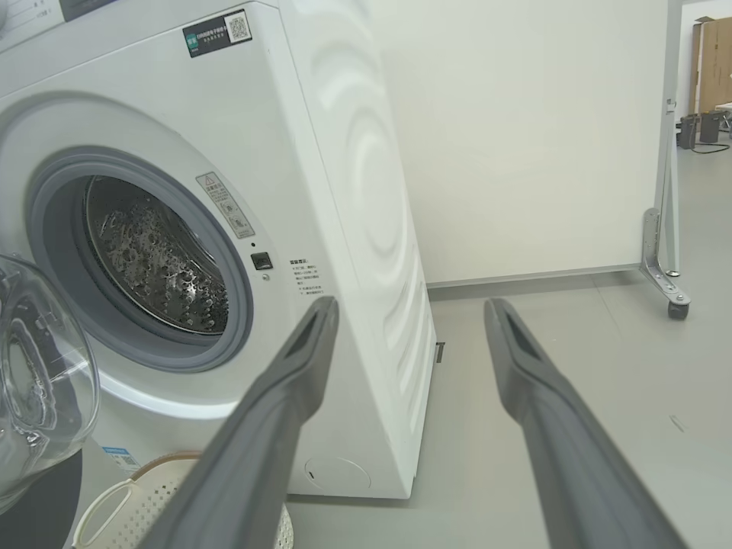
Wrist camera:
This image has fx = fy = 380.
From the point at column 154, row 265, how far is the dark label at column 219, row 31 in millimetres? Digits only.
409
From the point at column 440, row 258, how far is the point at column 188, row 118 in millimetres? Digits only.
774
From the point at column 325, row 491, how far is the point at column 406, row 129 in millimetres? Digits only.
761
